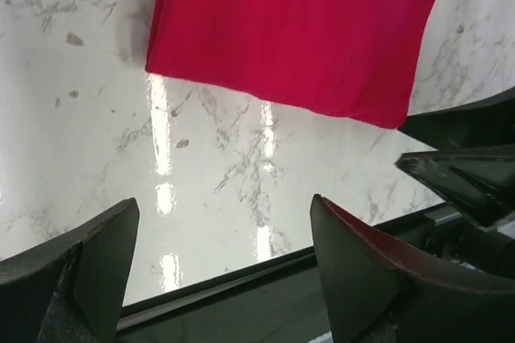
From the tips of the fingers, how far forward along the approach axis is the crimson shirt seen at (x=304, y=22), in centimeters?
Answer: roughly 16.8 centimeters
